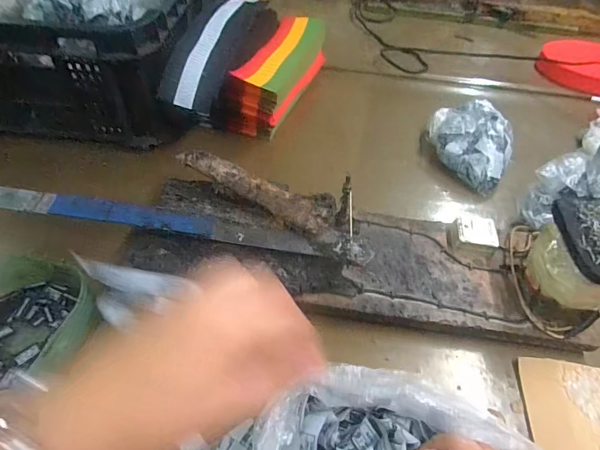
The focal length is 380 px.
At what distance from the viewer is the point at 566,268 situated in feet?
1.235

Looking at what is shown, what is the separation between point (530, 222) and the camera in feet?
1.733

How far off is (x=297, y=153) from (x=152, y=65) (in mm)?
253

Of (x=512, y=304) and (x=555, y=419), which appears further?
(x=512, y=304)

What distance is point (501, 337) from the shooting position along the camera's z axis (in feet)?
1.325

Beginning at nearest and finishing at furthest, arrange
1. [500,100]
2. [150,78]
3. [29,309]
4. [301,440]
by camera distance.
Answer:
[301,440] < [29,309] < [150,78] < [500,100]

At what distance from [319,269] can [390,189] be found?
9.62 inches

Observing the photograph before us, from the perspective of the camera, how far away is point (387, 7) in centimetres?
114.9

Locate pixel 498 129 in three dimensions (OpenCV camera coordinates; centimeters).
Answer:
(30.5, -14.7, 58.9)

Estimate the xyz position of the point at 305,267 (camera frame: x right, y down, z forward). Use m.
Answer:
(0.006, 0.047, 0.423)

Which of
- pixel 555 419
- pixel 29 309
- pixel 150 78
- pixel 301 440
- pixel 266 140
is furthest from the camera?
pixel 266 140

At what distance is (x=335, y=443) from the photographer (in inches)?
12.21

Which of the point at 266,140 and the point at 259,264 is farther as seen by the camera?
the point at 266,140

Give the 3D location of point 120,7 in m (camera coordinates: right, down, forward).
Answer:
(-0.274, -0.332, 0.586)

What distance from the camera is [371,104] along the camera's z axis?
0.792 meters

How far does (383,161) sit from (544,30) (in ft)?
2.917

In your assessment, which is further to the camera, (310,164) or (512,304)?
(310,164)

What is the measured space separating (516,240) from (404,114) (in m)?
0.362

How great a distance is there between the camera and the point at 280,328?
0.193 meters

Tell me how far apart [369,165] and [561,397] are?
406mm

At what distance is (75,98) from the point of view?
60.3 centimetres

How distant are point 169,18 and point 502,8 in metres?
1.031

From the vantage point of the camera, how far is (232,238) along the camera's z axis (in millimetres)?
427
